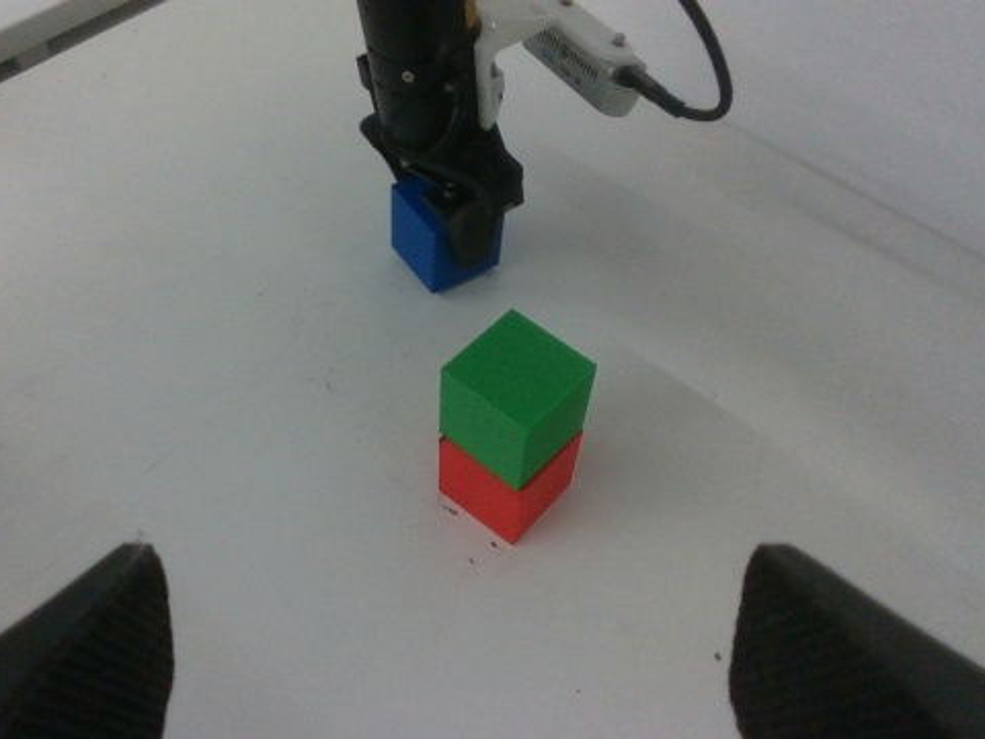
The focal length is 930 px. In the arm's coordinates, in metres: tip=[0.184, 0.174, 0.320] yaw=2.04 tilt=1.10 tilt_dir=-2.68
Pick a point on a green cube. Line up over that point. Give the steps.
Green cube: pixel (518, 378)
Going straight down, the gripper lands: below the image
Offset right in the image ~ 0.048 m
Offset up in the image ~ 0.218 m
Image right, in the arm's axes = (cos(yaw), sin(yaw)) = (cos(2.04), sin(2.04)) = (-0.452, 0.892)
Image up, in the arm's axes = (-sin(yaw), cos(yaw)) = (-0.892, -0.452)
Move = offset right * image right + offset up * image up = 0.048 * (-0.452, 0.892) + 0.218 * (-0.892, -0.452) = (-0.216, -0.056) m
New position = tip + move = (0.184, 0.174) + (-0.216, -0.056) = (-0.032, 0.118) m
Distance to move = sqrt((-0.216)**2 + (-0.056)**2) = 0.223 m
Lined up before the move (within 0.02 m)? 0.223 >= 0.02, so no
